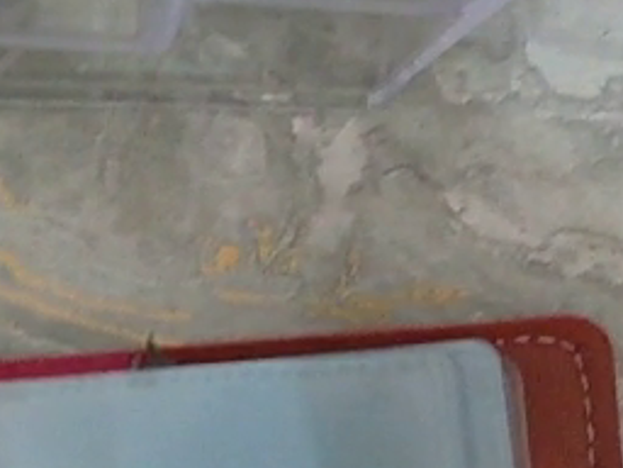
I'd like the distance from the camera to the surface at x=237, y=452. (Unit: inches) approx. 4.0 inches
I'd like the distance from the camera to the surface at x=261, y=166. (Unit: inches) approx. 4.8 inches
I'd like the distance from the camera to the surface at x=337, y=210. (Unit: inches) approx. 4.8 inches
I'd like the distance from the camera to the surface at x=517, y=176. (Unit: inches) approx. 4.8 inches
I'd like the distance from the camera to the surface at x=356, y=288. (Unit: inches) approx. 4.7 inches
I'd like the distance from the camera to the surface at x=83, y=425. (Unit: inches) approx. 4.0 inches
